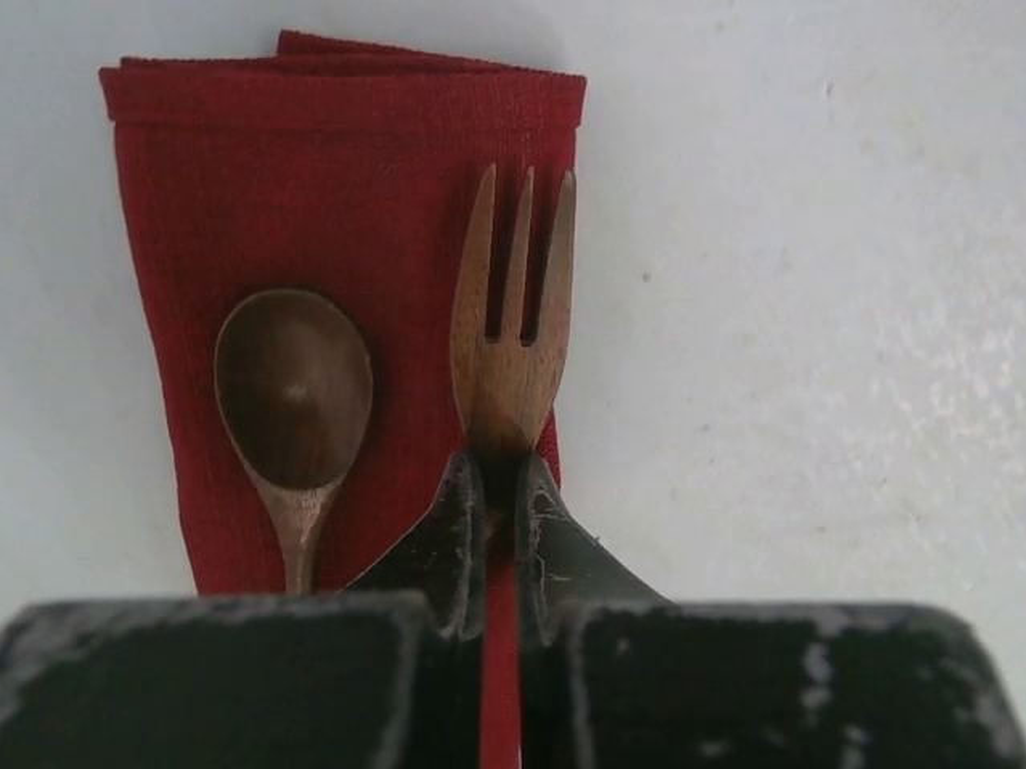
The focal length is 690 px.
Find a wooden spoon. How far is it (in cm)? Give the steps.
Position in the image: (294, 362)
Endpoints: (232, 441), (362, 441)
Size in the image = 362 - 232 = 130 px
Real size ≈ 2.8 cm
Distance from the camera = focal length × real size / size in the image = 690 × 2.8 / 130 = 14.9 cm
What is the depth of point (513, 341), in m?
0.134
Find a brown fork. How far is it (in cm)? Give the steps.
Position in the image: (506, 362)
Endpoints: (452, 343), (566, 348)
Size in the image = √((566 - 452)² + (348 - 343)²) = 114 px
Real size ≈ 2.2 cm
Distance from the camera = focal length × real size / size in the image = 690 × 2.2 / 114 = 13.3 cm
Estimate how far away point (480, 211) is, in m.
0.133
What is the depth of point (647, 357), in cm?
15.6
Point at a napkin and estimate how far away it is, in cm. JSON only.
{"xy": [307, 153], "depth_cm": 13.4}
